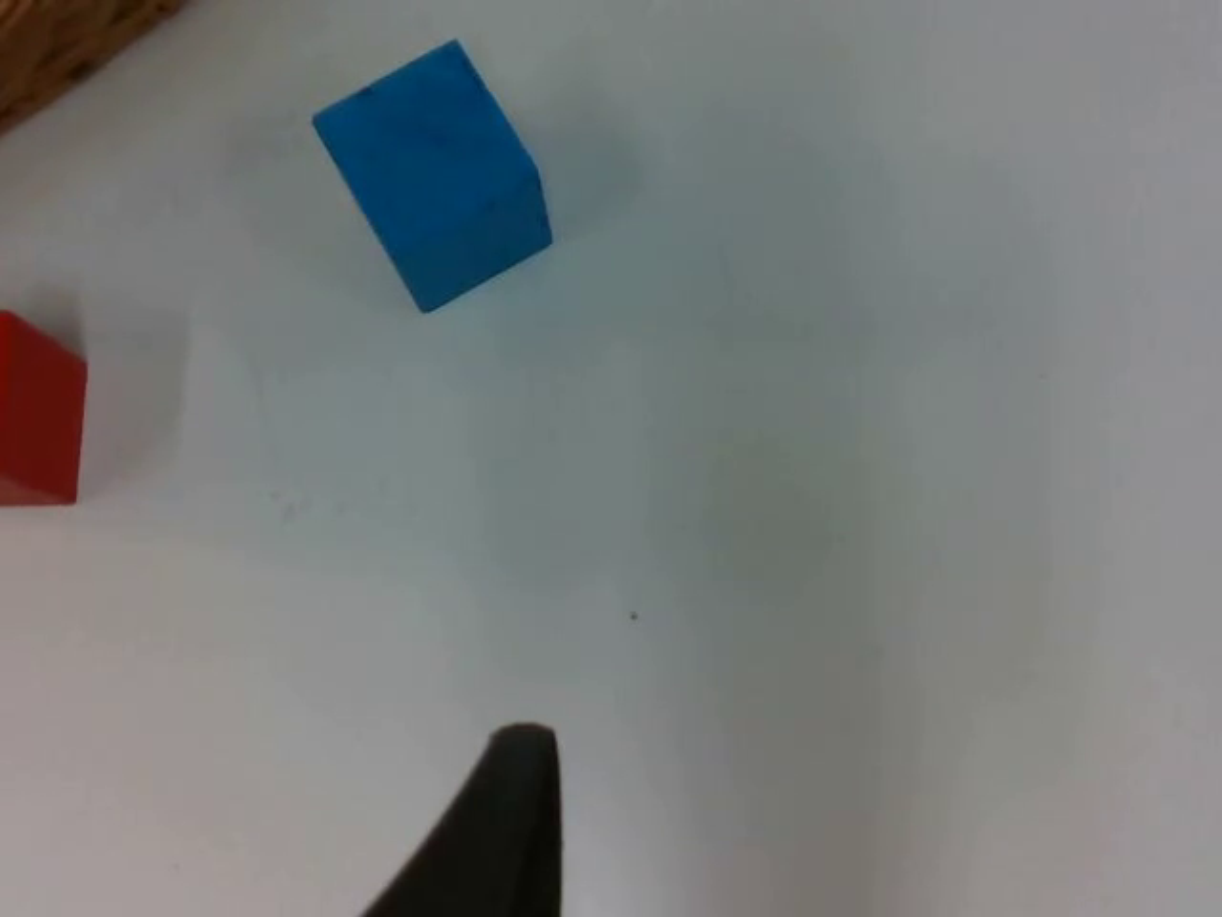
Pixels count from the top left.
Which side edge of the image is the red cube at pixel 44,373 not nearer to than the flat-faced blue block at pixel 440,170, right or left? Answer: right
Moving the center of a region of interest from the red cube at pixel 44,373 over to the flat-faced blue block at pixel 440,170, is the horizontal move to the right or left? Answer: right
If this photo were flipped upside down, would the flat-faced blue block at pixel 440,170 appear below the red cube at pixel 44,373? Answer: yes
